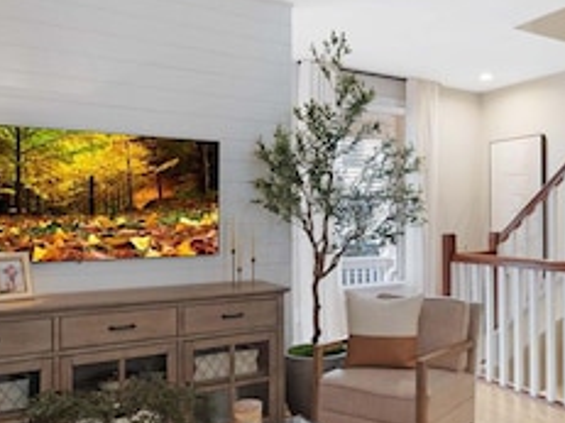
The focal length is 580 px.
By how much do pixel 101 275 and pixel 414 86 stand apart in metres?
3.18

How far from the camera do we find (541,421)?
3.18m

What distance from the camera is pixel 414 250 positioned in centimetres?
518

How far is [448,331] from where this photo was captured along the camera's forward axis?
9.75 feet

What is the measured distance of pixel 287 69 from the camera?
12.2ft

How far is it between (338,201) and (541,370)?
1.98m

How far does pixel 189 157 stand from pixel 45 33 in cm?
93

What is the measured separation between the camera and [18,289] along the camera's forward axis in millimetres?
2993

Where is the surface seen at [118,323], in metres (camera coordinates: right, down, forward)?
(-0.71, 0.53, 2.88)

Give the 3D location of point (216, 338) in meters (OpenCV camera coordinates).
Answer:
(-0.29, 0.65, 3.06)

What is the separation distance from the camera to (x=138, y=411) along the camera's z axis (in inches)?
75.1

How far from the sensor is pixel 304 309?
4463mm

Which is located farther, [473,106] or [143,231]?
[473,106]

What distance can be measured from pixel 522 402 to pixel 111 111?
3060mm

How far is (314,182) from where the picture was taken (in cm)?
350

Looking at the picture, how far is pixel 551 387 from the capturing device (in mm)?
3455

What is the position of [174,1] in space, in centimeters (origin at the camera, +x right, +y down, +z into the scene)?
(-55, -121, 350)

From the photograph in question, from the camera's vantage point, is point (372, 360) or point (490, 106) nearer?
point (372, 360)

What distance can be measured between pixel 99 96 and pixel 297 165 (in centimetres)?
112

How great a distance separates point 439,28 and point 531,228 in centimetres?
177

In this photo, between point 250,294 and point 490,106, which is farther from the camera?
point 490,106
